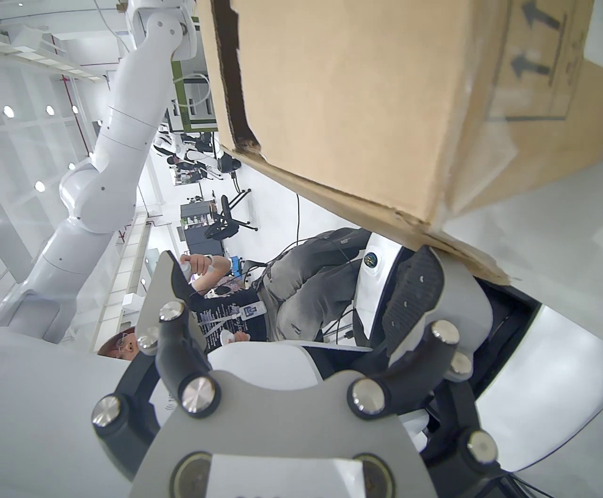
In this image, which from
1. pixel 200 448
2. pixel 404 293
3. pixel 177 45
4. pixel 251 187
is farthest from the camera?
pixel 251 187

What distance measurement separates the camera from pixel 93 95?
5175mm

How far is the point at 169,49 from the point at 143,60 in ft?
0.14

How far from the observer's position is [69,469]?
0.20 metres

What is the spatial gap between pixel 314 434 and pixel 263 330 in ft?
3.28

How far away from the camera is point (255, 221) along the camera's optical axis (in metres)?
3.19

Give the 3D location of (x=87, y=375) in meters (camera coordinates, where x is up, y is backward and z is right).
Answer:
(-0.181, -0.288, -0.279)

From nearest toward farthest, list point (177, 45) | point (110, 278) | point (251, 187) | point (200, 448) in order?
point (200, 448), point (177, 45), point (251, 187), point (110, 278)

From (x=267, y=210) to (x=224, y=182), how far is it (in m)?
1.59

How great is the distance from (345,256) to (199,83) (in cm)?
171.1

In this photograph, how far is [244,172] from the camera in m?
3.21

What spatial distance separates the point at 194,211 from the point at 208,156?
7.796 ft

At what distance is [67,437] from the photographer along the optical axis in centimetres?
21.7

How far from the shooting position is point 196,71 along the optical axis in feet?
5.08

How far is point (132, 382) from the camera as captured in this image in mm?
70

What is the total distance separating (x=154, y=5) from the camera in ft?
0.93

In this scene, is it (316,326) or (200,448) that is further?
(316,326)

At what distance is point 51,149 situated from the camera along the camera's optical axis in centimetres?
452.7

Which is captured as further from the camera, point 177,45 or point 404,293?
point 177,45

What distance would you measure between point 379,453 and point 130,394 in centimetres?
7.3

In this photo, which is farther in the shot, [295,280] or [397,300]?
[295,280]

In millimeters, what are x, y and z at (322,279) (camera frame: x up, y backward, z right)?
(-135, -803, 105)

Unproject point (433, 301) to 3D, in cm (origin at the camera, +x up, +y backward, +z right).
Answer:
(-2.0, -7.5, 4.8)
